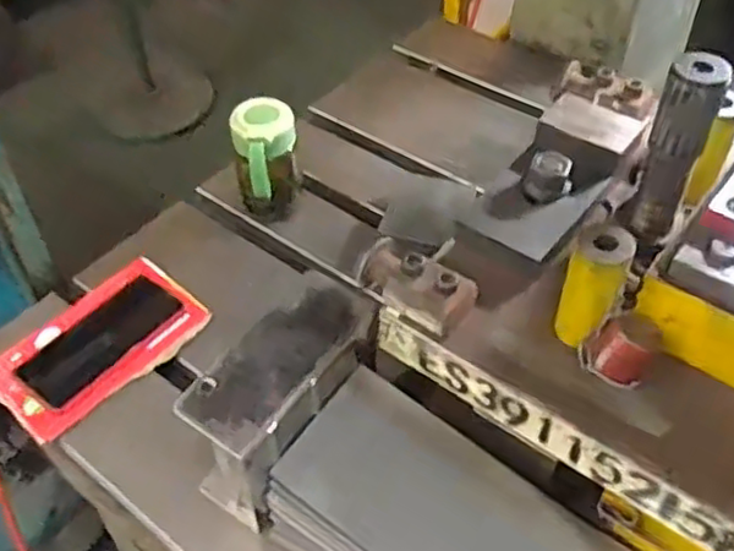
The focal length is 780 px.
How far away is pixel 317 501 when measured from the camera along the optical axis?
0.61m

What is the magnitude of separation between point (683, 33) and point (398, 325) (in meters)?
0.87

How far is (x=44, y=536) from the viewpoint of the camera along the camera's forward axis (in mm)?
1486

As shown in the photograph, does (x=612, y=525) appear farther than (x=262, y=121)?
No

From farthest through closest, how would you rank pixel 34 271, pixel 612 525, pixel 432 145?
pixel 34 271 > pixel 432 145 > pixel 612 525

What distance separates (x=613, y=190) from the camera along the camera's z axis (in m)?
0.69

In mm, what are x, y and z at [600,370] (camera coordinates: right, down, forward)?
(171, 69, 577)

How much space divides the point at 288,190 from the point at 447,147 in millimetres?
256

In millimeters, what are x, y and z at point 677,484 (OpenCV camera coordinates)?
(210, 141, 535)

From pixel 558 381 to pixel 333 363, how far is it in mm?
172

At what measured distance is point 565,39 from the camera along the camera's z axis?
1.10 metres

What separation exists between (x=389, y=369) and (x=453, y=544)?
0.22 meters

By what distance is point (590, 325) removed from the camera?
569 mm

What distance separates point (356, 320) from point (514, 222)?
155 millimetres

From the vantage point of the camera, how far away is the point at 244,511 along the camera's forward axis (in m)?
0.64

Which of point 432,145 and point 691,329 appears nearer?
point 691,329

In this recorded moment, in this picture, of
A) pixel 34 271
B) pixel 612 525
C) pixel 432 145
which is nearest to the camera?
pixel 612 525

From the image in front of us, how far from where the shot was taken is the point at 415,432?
0.60 meters

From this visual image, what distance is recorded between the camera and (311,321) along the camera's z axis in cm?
61.4

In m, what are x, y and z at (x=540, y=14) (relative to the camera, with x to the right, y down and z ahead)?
(0.241, -0.364, 1.097)

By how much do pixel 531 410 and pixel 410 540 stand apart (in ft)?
0.45

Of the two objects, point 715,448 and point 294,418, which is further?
point 294,418

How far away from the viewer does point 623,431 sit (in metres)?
0.56
